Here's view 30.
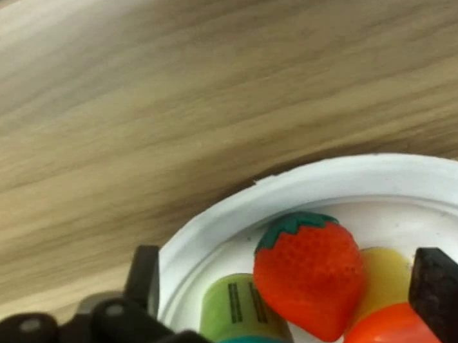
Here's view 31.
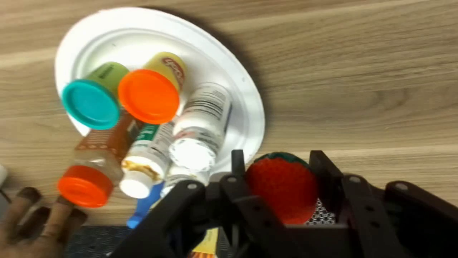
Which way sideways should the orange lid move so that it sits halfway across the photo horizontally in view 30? left
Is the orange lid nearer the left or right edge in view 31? left
